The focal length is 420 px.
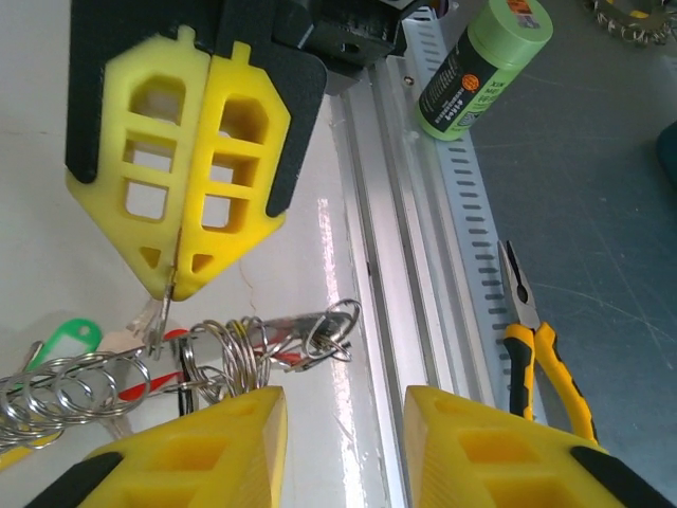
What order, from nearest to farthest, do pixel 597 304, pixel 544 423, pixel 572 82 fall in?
pixel 544 423 → pixel 597 304 → pixel 572 82

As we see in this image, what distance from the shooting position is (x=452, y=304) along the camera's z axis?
0.302 meters

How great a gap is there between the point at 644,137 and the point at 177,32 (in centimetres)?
52.5

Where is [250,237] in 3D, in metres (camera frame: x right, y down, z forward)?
(-0.023, -0.004, 0.107)

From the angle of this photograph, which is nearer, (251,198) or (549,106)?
(251,198)

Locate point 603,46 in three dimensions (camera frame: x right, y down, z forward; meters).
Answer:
(0.317, -0.248, 0.493)

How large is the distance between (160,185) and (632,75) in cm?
58.6

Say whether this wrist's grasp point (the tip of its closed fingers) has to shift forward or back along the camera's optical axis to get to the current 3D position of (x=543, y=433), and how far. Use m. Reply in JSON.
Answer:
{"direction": "back", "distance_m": 0.025}

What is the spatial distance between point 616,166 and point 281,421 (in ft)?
1.490

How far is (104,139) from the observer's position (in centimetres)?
8.6

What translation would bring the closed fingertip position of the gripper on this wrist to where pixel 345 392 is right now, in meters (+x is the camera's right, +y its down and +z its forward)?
(0.002, 0.051, 0.163)

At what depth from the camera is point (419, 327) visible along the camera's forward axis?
28.8 centimetres

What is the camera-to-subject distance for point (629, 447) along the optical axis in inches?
11.99

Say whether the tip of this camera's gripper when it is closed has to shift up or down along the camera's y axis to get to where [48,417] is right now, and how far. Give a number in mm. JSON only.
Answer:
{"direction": "down", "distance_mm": 24}

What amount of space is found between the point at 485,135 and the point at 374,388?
9.74 inches

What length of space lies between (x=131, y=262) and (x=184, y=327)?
0.153 m

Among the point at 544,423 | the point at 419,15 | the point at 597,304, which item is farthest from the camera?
the point at 419,15

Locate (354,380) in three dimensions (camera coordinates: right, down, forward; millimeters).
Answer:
(10, 80, 261)

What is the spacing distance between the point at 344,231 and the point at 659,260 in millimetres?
308

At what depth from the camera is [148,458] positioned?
0.065 m

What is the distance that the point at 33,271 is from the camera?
227 mm

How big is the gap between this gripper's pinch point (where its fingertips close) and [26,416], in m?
0.128

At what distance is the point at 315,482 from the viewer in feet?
0.766

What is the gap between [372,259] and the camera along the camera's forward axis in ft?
0.971

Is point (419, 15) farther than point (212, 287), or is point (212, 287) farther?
point (419, 15)

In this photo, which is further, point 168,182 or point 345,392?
point 345,392

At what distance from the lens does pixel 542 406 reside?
29.3 cm
